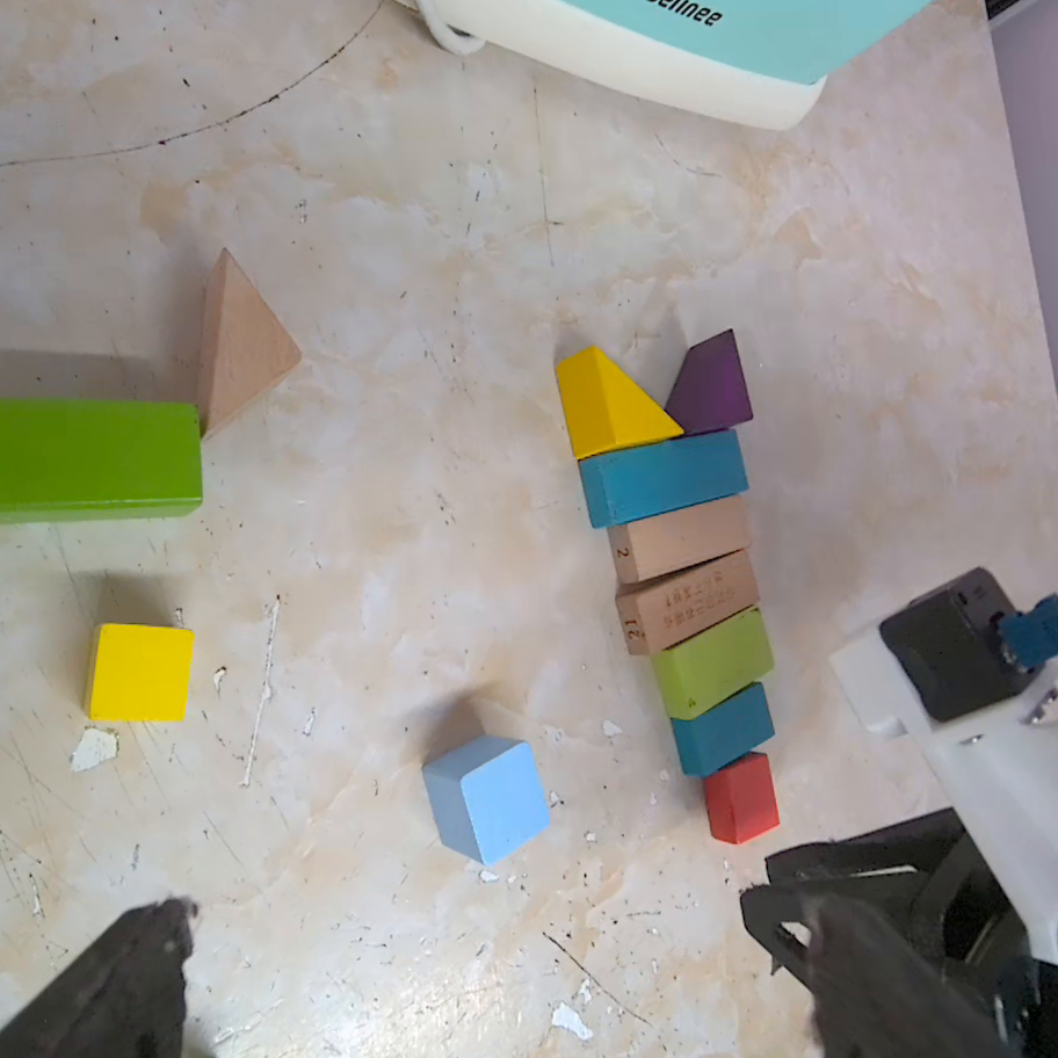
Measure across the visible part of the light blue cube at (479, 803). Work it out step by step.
Physical size ≈ 3.9 cm
Edges: (433, 818), (539, 784)
Apparent size = √((539 - 433)² + (818 - 784)²) = 111 px
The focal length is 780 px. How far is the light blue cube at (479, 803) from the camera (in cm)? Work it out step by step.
Distance from the camera = focal length × physical size / apparent size = 780 × 3.9 / 111 = 27.4 cm
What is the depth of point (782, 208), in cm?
45.0
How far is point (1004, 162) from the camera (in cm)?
60.7
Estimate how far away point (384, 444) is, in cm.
29.7
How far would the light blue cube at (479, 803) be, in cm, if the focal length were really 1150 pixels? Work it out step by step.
Distance from the camera = focal length × physical size / apparent size = 1150 × 3.9 / 111 = 40.4 cm
